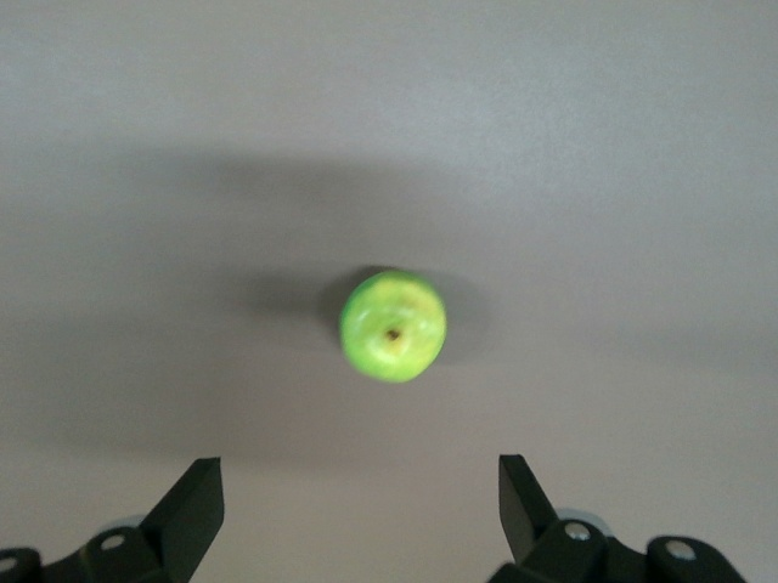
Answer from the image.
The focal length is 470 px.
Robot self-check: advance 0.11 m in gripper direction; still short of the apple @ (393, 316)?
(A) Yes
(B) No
A
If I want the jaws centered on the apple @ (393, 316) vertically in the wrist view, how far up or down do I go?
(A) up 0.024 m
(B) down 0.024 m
A
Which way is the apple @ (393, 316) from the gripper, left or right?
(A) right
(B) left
A
